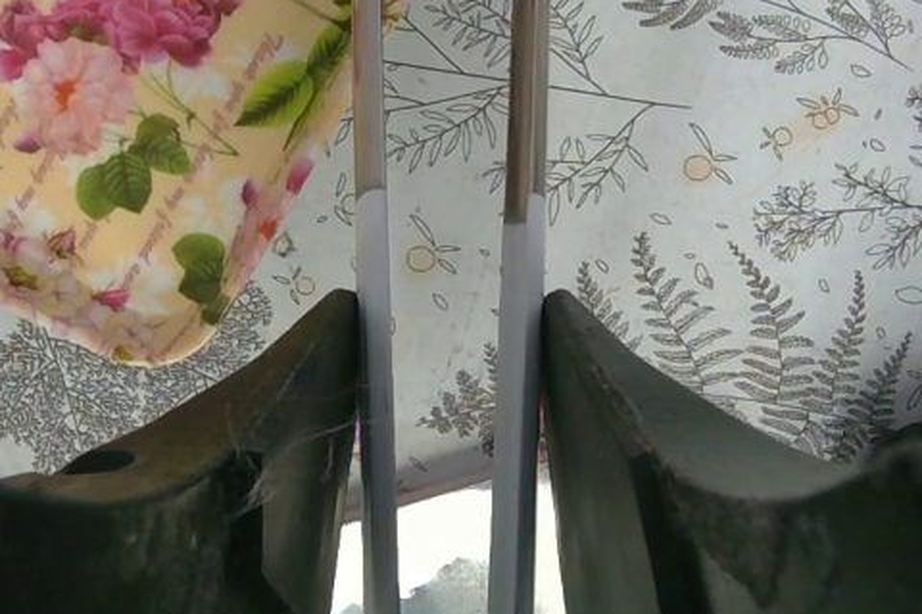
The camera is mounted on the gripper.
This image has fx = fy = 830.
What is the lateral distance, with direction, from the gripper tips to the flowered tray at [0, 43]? 125 millimetres left
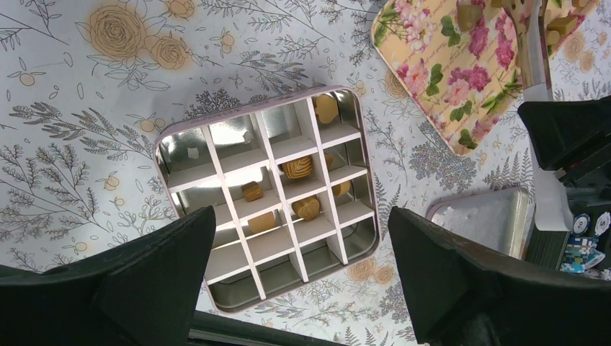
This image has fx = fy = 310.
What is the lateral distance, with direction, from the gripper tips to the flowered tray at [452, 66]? 175 millimetres right
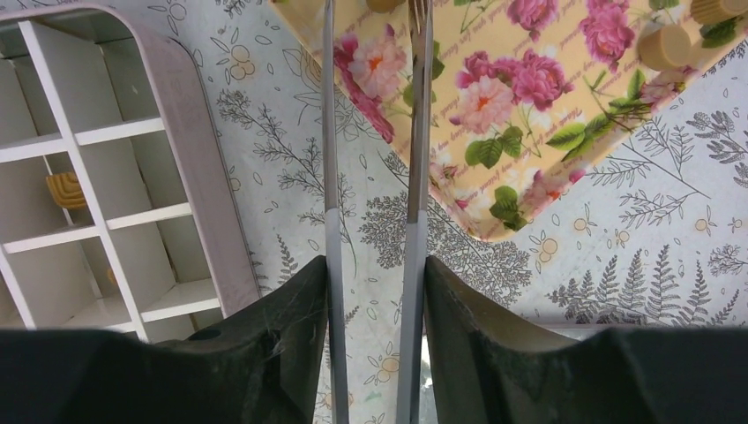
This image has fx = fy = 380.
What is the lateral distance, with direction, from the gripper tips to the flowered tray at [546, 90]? 100 millimetres right
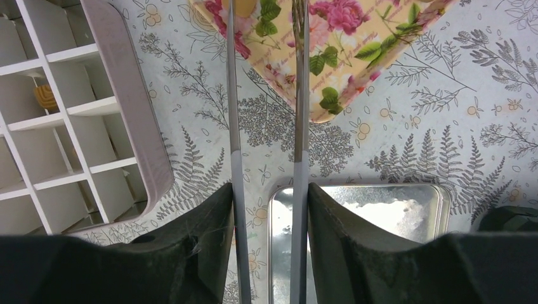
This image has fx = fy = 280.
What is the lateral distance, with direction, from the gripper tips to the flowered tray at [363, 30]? 83 millimetres right
